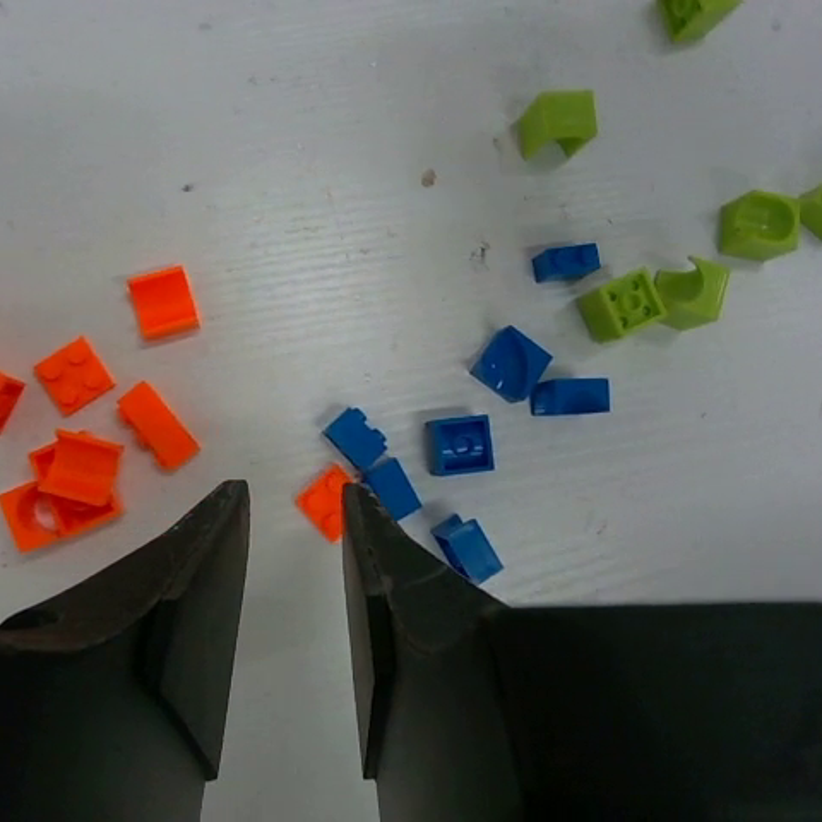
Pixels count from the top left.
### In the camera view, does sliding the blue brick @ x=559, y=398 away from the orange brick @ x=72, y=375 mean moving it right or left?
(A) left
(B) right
(B)

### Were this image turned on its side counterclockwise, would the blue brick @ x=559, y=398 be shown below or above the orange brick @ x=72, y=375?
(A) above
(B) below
(A)

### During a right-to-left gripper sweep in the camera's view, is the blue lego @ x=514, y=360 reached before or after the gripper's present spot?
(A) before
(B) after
(A)

